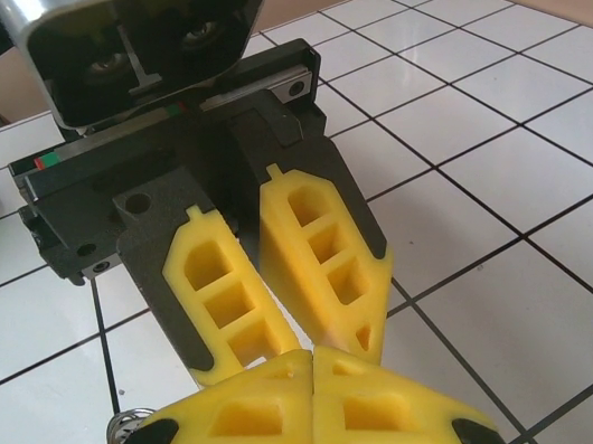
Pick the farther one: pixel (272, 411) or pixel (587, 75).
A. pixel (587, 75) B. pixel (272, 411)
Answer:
A
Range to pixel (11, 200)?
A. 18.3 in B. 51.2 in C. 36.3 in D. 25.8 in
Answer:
A
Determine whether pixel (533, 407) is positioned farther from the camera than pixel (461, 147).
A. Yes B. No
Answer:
B
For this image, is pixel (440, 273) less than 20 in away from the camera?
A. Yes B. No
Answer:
A
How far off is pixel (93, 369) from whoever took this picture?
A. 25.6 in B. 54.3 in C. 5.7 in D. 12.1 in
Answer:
D
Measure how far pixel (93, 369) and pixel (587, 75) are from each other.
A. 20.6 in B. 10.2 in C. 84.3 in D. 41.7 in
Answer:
A
